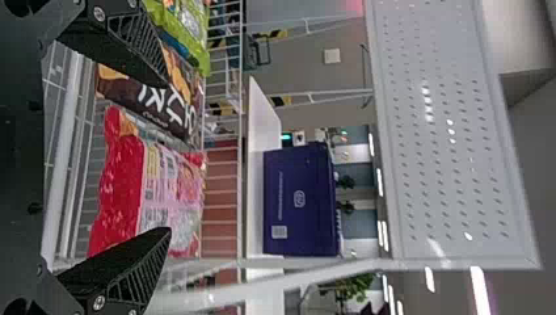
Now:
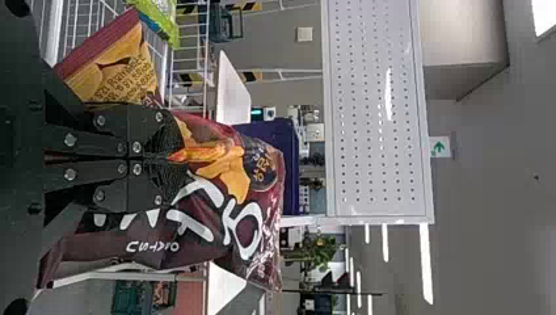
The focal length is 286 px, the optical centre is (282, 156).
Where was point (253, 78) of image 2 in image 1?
[282, 102]
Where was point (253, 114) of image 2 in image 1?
[283, 140]
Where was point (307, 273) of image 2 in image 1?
[343, 303]
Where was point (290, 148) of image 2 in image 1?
[326, 175]
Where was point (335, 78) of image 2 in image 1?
[390, 92]
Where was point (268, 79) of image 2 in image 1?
[297, 103]
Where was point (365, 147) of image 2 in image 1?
[434, 172]
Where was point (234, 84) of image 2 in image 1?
[264, 111]
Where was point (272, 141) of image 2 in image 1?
[305, 167]
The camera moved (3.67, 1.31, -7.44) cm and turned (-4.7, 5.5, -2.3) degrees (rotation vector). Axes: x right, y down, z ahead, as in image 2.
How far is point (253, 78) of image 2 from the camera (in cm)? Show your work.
In image 1: (282, 102)
Lens distortion: small
With the camera's turn undone = (282, 102) rotated by (4.7, -5.5, 2.3) degrees = (257, 76)
Disparity in x = 257 - 253 = 4 px, too small to triangulate
Depth by eye ≈ 235.7 cm
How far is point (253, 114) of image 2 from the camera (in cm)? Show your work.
In image 1: (283, 140)
Lens distortion: small
With the camera's turn undone = (283, 140) rotated by (4.7, -5.5, 2.3) degrees = (256, 116)
Disparity in x = 256 - 253 = 3 px, too small to triangulate
Depth by eye ≈ 338.7 cm
